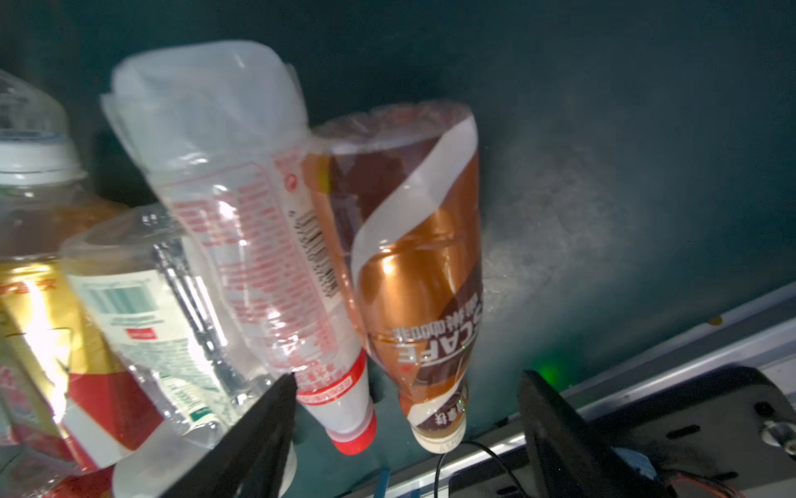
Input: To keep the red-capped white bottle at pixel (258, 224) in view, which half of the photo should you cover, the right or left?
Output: Right.
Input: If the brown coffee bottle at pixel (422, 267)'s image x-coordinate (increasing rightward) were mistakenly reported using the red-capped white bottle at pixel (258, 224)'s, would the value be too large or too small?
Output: Too small.
